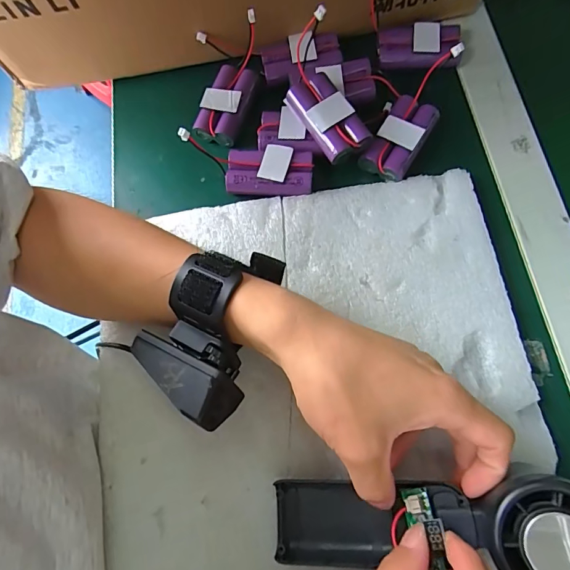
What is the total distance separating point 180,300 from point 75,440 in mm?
123

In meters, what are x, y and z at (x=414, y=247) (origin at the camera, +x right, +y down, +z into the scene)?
(0.091, -0.027, 0.282)

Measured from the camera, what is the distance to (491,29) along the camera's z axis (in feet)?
1.15

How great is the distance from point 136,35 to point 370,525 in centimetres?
38.5

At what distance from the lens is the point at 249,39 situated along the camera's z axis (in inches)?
12.74

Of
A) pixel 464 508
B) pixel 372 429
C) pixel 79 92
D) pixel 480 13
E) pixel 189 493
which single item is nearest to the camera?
pixel 372 429

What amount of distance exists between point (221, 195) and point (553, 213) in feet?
0.81

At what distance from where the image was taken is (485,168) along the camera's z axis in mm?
306

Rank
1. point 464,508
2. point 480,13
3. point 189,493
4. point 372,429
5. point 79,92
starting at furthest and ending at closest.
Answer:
point 79,92, point 480,13, point 189,493, point 464,508, point 372,429

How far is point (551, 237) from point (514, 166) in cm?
6.3

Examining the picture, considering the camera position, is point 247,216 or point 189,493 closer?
point 189,493

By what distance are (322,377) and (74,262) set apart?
166 millimetres

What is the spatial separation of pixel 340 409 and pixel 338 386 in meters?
0.01

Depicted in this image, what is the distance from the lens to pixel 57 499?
0.695 feet

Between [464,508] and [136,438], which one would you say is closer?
[464,508]

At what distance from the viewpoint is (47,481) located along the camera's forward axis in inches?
8.20

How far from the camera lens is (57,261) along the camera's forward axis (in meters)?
0.25

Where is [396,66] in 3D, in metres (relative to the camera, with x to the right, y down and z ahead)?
(0.094, -0.184, 0.338)

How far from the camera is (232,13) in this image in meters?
0.30

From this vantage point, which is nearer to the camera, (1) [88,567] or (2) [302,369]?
(2) [302,369]

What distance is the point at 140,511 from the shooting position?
0.24 m

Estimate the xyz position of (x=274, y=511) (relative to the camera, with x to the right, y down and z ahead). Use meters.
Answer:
(-0.007, 0.137, 0.242)

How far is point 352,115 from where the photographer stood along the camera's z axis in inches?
11.47
